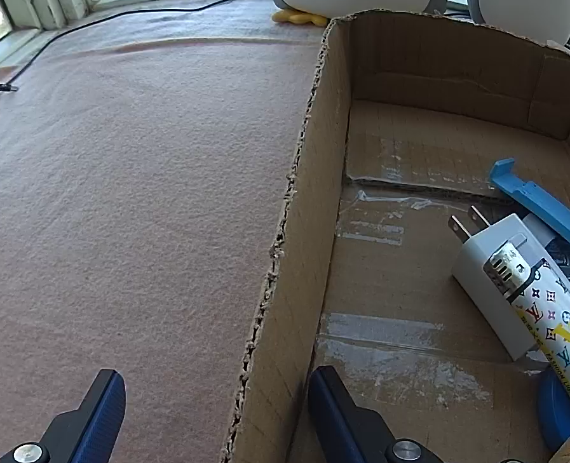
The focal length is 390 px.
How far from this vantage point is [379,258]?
0.519ft

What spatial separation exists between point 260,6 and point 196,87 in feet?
0.69

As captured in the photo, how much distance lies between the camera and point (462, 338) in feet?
0.43

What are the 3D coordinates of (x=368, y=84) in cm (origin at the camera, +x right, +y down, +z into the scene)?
(5.4, -9.2, 22.8)

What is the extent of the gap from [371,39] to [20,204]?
232 mm

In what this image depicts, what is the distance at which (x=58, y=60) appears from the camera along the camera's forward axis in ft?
1.17

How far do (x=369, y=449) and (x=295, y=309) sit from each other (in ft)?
0.14

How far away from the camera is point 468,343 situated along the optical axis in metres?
0.13

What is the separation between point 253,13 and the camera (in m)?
0.39

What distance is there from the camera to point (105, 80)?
295 mm

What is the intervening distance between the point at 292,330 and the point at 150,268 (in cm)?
8.9

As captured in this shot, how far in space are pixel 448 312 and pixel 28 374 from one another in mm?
173

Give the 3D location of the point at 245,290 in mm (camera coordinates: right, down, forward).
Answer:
(-16, 24, 154)

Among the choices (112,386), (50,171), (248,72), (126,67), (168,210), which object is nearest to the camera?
(112,386)

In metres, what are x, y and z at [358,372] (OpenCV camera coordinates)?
(0.026, 0.047, 0.126)

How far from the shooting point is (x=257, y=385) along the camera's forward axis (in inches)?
2.87

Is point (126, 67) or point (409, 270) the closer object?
point (409, 270)

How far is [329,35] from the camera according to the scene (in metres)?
0.17

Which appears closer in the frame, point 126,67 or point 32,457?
point 32,457

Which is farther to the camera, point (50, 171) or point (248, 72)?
point (248, 72)

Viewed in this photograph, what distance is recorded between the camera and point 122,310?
0.490 feet

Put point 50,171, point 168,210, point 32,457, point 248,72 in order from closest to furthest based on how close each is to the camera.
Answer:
point 32,457 < point 168,210 < point 50,171 < point 248,72

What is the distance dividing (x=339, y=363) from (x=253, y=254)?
61 mm
